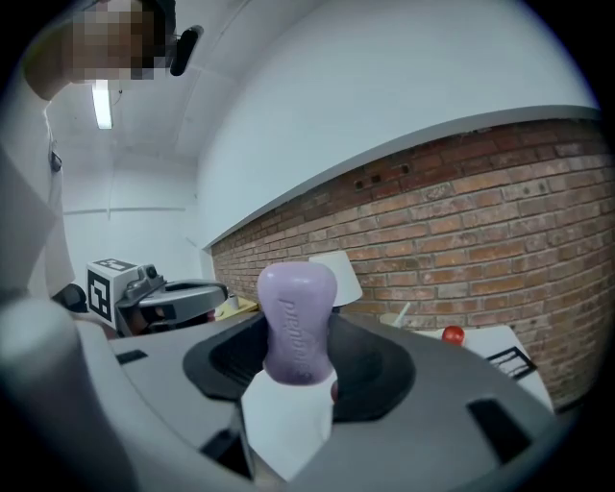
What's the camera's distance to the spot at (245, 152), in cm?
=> It's about 91.1 centimetres away.
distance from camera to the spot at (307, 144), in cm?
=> The spot at (307, 144) sits about 56.0 centimetres away.
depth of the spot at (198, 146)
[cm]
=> I'd say 184.3 centimetres.
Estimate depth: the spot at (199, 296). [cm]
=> The depth is 13.9 centimetres.
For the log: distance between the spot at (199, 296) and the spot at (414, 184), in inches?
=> Somewhere around 26.1 inches.
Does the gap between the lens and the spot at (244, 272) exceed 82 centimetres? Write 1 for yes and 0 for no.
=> 1
